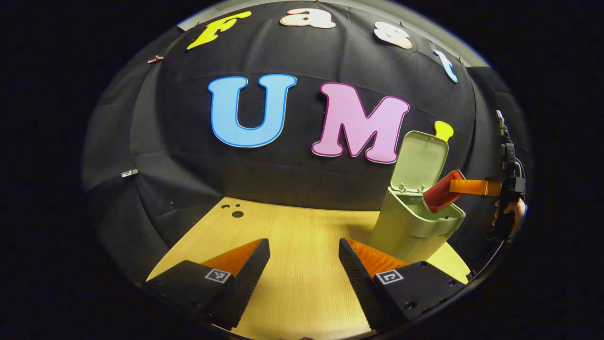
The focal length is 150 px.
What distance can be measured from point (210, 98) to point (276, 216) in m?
0.607

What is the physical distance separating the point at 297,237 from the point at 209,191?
0.472 metres

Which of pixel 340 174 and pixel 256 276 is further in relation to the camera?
pixel 340 174

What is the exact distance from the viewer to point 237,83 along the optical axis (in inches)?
15.65

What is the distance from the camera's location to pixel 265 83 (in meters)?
0.404

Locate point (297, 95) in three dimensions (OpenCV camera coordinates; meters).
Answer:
(-0.013, -0.292, 0.433)

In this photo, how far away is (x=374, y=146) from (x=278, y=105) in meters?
0.379

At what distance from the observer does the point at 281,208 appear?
2.251ft

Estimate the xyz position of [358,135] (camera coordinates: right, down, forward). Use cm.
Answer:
(20.4, -15.8, 49.3)

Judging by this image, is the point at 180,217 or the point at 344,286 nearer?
the point at 344,286

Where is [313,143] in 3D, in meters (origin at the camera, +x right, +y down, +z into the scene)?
(0.044, -0.123, 0.514)

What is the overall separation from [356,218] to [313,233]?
0.238 metres

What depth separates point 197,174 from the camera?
573mm

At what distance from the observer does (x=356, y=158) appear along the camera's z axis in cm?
54.3

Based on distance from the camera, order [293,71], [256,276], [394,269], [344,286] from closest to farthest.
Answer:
[394,269], [256,276], [344,286], [293,71]

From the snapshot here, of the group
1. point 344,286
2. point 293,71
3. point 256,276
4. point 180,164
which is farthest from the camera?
point 180,164

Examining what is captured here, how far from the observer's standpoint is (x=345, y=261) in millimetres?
114

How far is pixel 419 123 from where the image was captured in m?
0.460

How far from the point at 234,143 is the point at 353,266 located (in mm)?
543

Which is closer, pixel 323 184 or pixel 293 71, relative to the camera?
pixel 293 71

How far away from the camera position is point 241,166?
22.24 inches

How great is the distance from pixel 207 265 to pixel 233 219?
55.2cm

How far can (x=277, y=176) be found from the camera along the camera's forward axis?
1.937 feet
